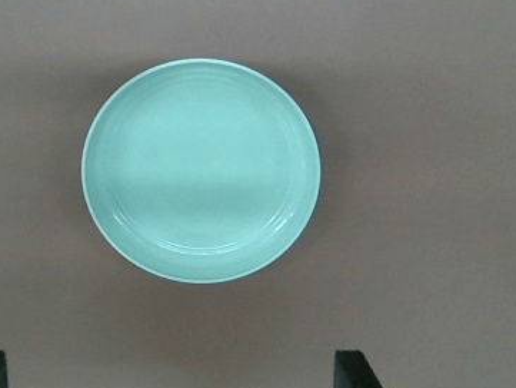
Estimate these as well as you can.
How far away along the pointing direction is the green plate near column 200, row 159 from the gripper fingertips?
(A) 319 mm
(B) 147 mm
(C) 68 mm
(A) 319 mm
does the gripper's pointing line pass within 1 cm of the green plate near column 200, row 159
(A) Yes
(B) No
(B) No
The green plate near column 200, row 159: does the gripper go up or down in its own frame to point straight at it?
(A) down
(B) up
(B) up
